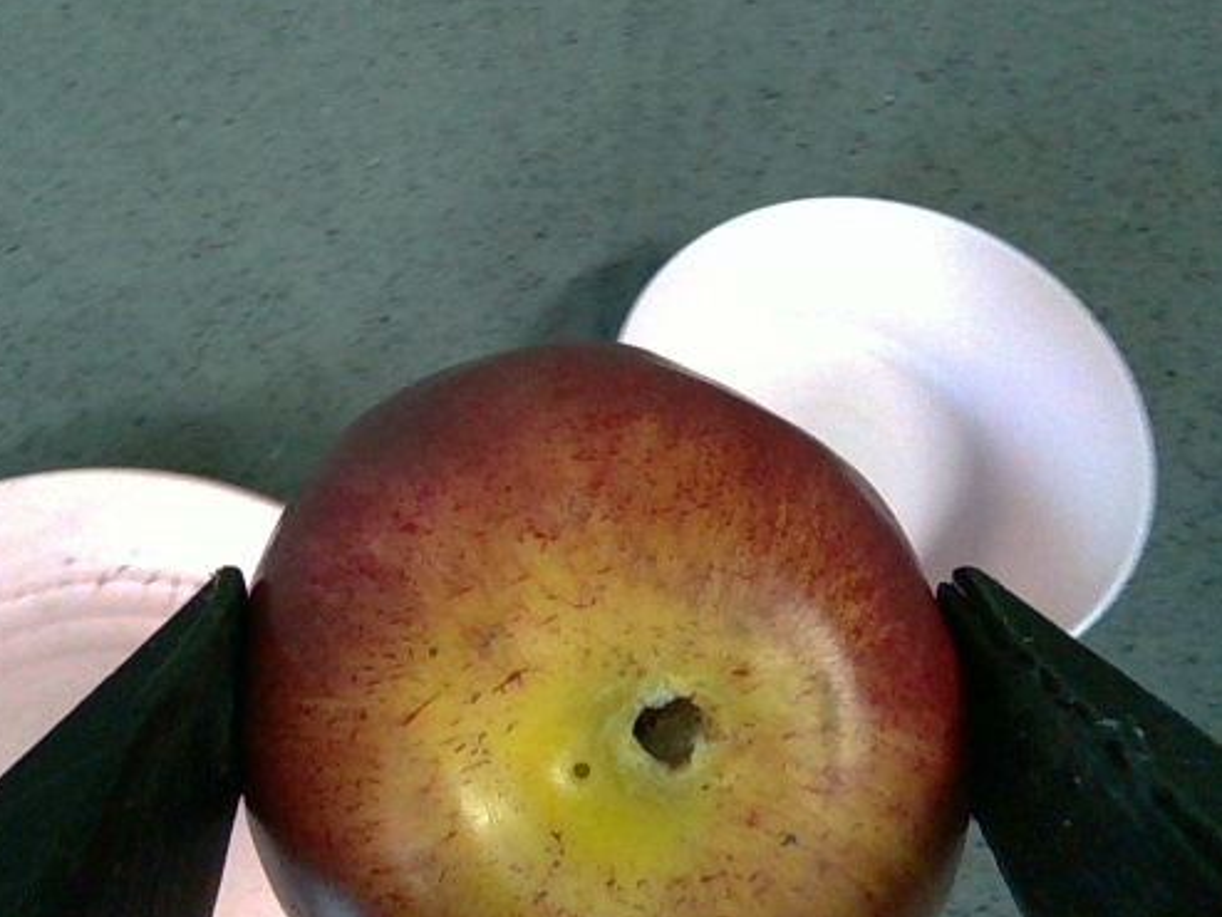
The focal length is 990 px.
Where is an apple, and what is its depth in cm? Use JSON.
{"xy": [606, 682], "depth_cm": 7.9}
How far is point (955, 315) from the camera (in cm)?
25.1
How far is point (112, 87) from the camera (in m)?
0.335
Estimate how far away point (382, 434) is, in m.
0.095
